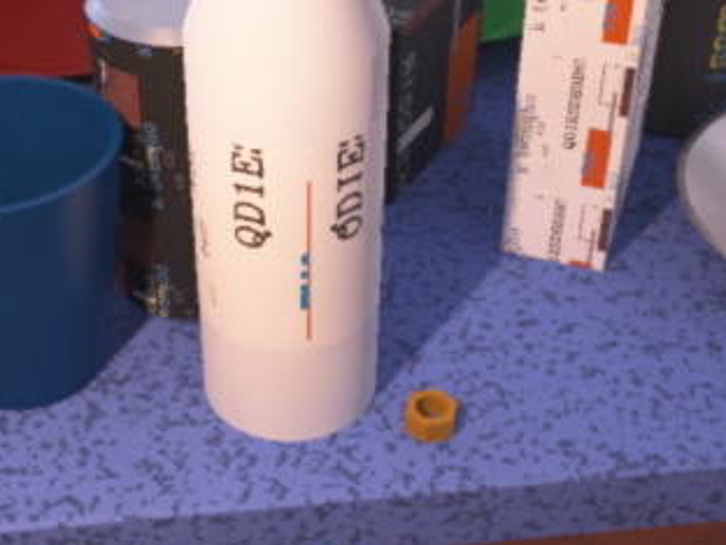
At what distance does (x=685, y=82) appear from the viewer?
0.57 meters

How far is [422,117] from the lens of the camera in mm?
547

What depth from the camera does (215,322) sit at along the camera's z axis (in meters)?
0.42

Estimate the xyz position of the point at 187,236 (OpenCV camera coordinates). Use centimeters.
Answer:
(-6.1, -1.3, 45.6)

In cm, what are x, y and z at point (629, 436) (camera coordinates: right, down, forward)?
(8.8, 5.4, 44.7)

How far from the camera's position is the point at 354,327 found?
42.2cm

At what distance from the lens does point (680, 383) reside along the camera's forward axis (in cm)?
46.9

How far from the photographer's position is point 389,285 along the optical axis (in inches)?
19.95

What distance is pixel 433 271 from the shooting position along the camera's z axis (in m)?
0.51

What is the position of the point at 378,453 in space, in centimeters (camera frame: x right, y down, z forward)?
(0.5, 5.9, 43.8)

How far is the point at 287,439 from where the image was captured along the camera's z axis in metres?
0.44

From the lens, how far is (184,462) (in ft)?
1.42
